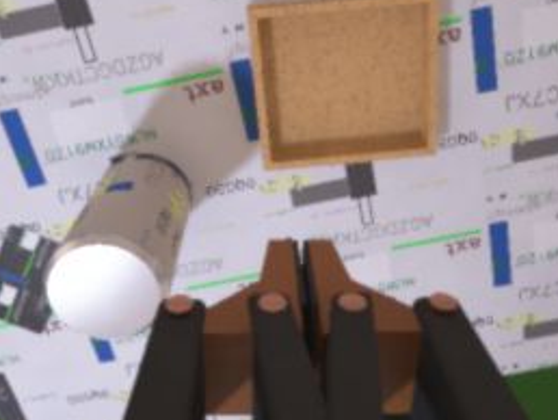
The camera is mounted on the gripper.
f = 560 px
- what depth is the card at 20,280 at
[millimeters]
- 439 mm.
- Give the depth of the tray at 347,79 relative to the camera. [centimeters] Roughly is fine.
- 37 cm.
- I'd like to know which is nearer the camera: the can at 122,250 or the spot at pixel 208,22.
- The can at 122,250.
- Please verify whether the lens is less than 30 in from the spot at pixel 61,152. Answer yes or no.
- Yes.
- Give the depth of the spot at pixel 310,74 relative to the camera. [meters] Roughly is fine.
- 0.37 m.
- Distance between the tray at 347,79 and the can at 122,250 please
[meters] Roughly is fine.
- 0.19 m.
